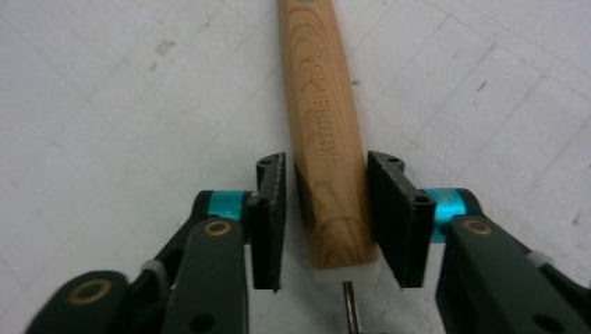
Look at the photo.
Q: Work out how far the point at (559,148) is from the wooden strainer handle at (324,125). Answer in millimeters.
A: 79 millimeters.
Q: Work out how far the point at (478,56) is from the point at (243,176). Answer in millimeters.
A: 98 millimeters.
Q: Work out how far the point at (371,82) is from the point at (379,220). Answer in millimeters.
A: 56 millimeters.
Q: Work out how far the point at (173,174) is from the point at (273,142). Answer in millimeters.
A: 43 millimeters.
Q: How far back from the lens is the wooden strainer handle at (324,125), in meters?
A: 0.103 meters.
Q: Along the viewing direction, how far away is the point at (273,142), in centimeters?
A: 11.5 centimeters.
